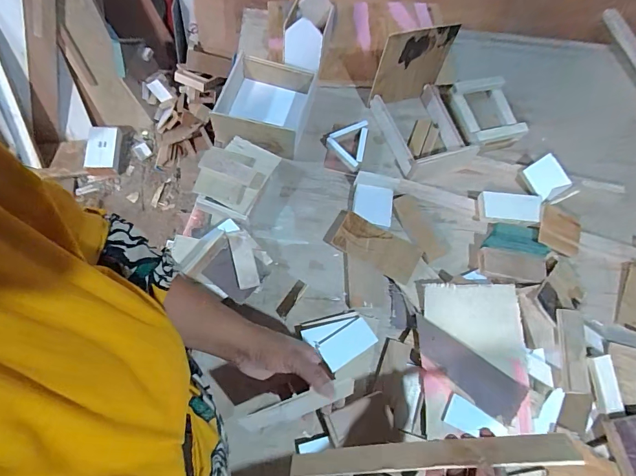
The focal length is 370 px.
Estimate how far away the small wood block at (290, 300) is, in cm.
55.9
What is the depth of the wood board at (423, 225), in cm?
60.7
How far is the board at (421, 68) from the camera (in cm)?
63.4
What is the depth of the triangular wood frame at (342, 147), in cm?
64.3
